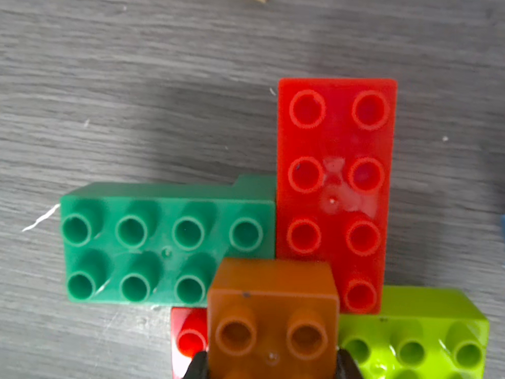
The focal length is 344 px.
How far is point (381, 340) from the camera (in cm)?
10.4
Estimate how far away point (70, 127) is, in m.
0.145
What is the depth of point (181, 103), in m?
0.137
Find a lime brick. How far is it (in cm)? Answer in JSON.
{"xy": [418, 354], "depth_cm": 10.4}
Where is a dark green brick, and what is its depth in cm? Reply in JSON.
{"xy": [162, 244], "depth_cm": 10.1}
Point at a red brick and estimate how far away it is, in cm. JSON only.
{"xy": [335, 180], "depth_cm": 9.3}
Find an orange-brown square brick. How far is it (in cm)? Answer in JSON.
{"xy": [271, 339], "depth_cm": 8.1}
